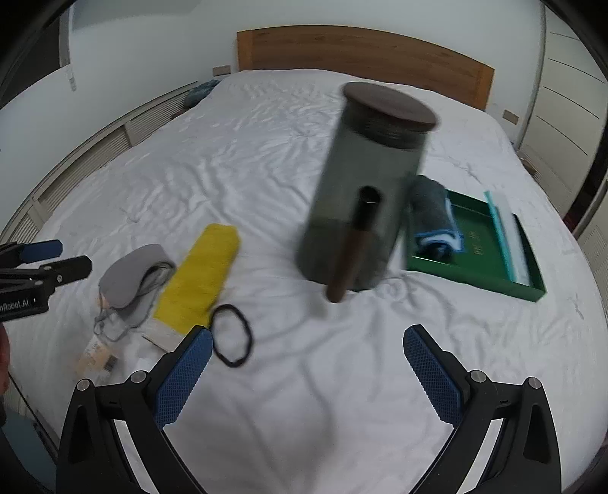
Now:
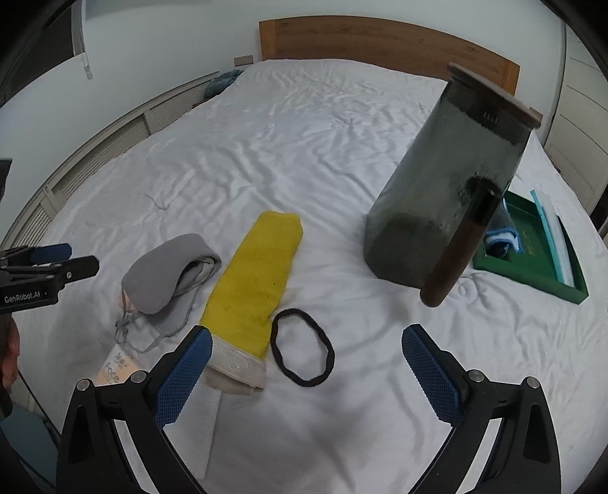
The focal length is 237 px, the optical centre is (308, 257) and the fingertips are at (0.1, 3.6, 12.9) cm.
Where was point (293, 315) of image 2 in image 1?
[227, 309]
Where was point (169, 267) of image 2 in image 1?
[134, 271]
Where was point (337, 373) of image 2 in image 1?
[257, 357]
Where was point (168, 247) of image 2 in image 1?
[135, 255]
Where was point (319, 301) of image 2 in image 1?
[248, 298]
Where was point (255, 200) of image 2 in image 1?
[208, 213]
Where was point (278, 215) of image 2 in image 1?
[220, 227]
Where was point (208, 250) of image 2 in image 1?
[165, 257]
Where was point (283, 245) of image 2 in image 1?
[223, 252]
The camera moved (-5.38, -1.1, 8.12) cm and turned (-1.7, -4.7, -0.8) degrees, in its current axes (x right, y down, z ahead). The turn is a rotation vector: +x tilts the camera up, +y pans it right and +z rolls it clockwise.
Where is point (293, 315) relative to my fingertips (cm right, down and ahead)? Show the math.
In image 1: (227, 309)
Lens distortion: too large to triangulate
Estimated depth: about 21.9 cm
Right of the camera = (x - centre x) * depth / focal length = (293 - 308) * 21.9 / 237 = -1.4 cm
Down from the camera = (y - centre y) * depth / focal length = (315 - 257) * 21.9 / 237 = 5.4 cm
Offset = (right, down, depth) - fingertips = (-1.4, 5.4, 21.9) - (0.1, 3.6, 12.9) = (-1.5, 1.8, 9.0) cm
Is that point where the fingertips would close? no
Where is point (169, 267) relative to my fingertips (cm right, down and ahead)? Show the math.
In image 1: (134, 271)
Lens distortion: too large to triangulate
Estimated depth: about 21.3 cm
Right of the camera: about -14.4 cm
Down from the camera: about 1.0 cm
Offset = (right, down, depth) - fingertips = (-14.4, 1.0, 21.3) - (0.1, 3.6, 12.9) = (-14.5, -2.6, 8.4) cm
Is that point where the fingertips would close? no
